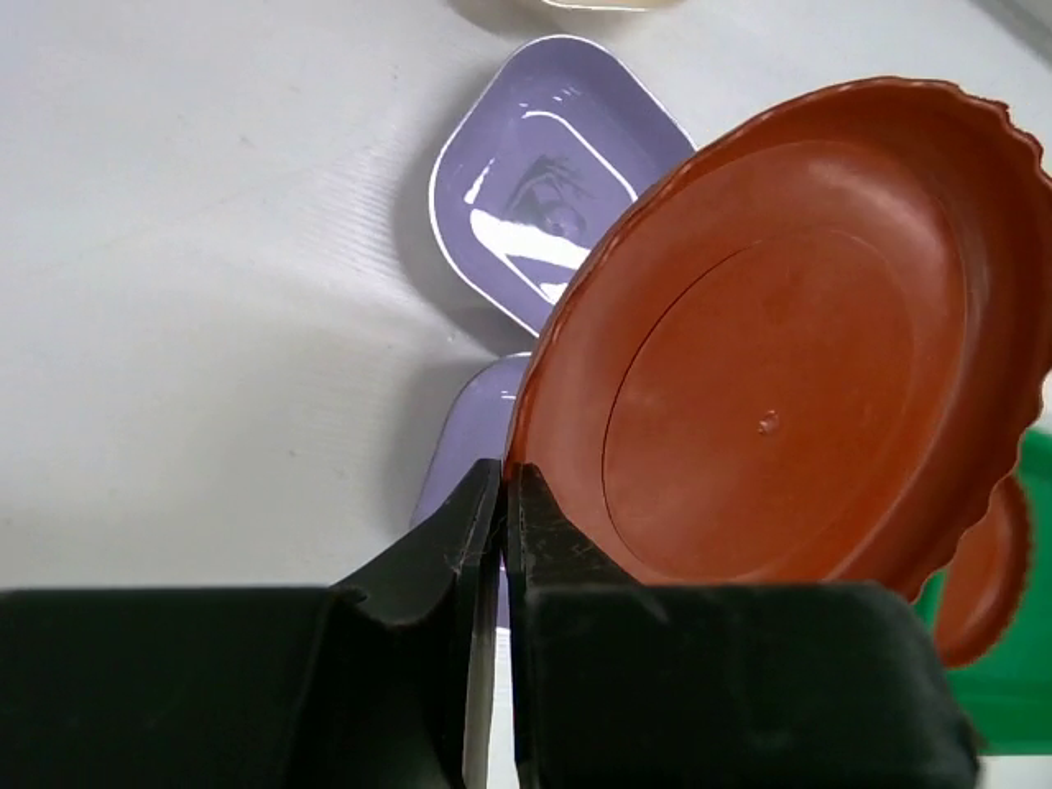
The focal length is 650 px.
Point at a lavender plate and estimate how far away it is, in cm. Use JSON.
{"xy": [564, 140], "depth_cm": 35.1}
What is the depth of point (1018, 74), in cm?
51.0
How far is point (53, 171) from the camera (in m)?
0.264
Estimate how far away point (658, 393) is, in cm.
15.3
